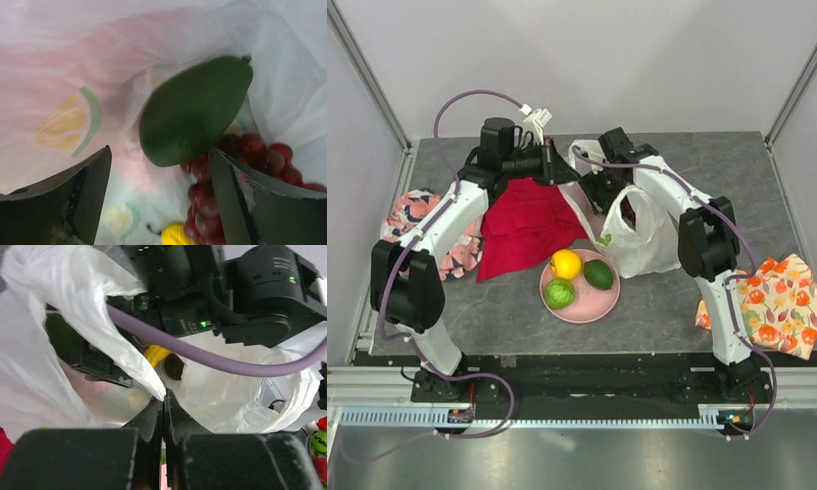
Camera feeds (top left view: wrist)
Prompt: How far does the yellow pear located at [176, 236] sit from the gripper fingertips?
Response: 134 mm

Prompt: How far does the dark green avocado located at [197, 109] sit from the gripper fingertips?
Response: 40 mm

